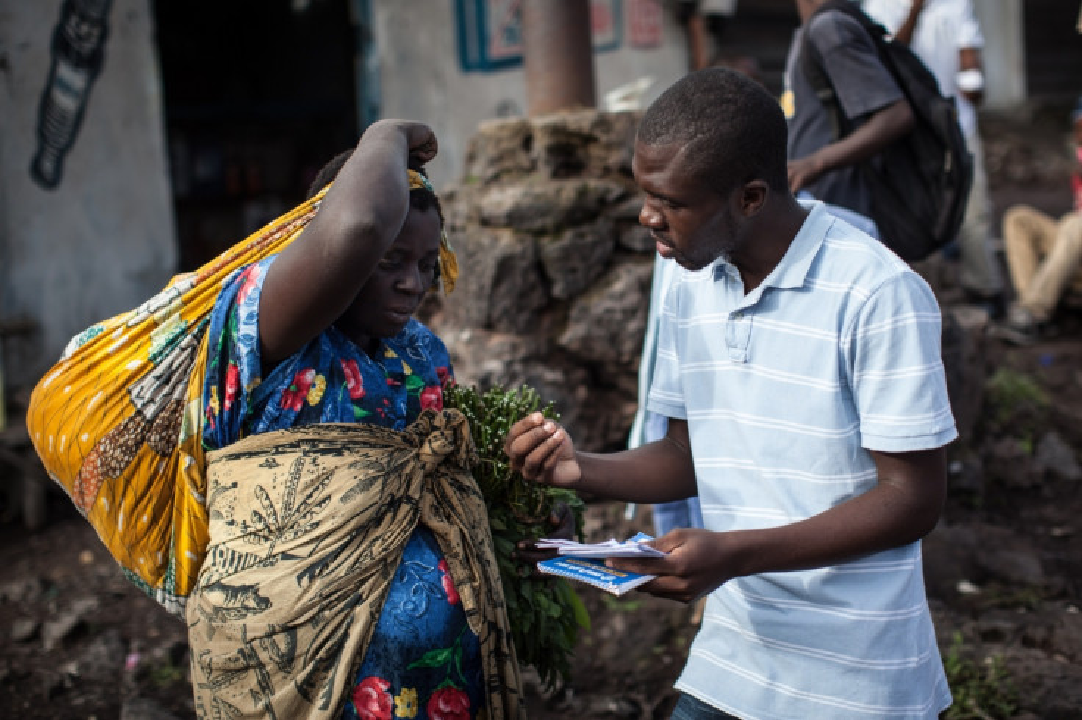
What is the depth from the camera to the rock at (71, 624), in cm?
395.5
